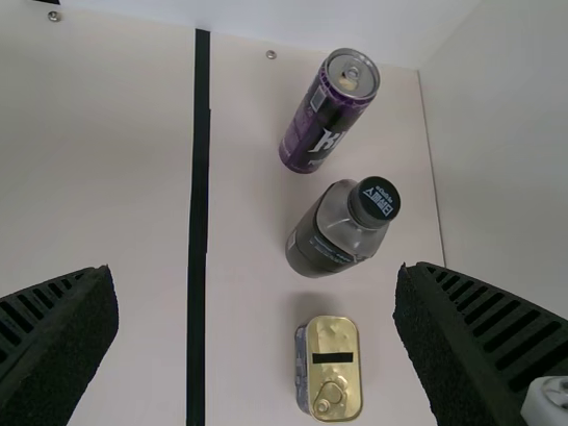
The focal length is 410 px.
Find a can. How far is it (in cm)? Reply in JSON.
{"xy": [328, 111], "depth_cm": 38.3}
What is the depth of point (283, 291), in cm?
45.4
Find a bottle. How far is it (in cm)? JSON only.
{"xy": [328, 234], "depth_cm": 35.5}
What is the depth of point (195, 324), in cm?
41.7
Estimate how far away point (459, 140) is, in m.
0.514
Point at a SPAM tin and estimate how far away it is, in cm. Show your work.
Pixel: (328, 370)
Edge pixels: (324, 315), (331, 422)
Apparent size = √((331 - 324)² + (422 - 315)²) = 107 px
True size ≈ 10.0 cm
Depth = focal length × true size / apparent size = 410 × 10.0 / 107 = 38.3 cm
